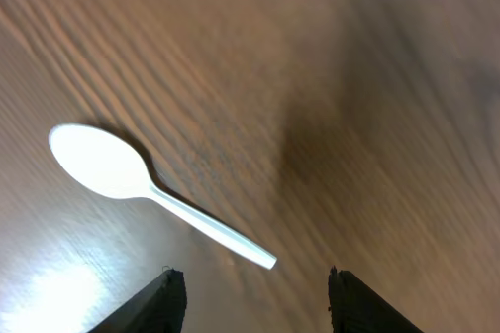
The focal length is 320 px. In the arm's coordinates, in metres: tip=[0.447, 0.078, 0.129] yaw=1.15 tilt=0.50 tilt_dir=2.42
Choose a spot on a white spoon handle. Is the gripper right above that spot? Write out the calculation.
White spoon handle: pixel (217, 231)
Spot straight below the gripper: (221, 223)
Error right in the image ≈ -0.003 m
Error up in the image ≈ -0.006 m
Image right, in the arm's axes = (cos(yaw), sin(yaw)) = (cos(1.15), sin(1.15)) = (0.408, 0.913)
Image up, in the arm's axes = (-sin(yaw), cos(yaw)) = (-0.913, 0.408)
Move = error right · image right + error up · image up = -0.003 · (0.408, 0.913) + (-0.006) · (-0.913, 0.408) = (0.004, -0.005) m
New position = tip + move = (0.447, 0.078) + (0.004, -0.005) = (0.451, 0.073) m
Distance to move = √(0.004² + (-0.005)²) = 0.006 m
Lined up (within 0.02 m)? 0.006 < 0.02, so yes
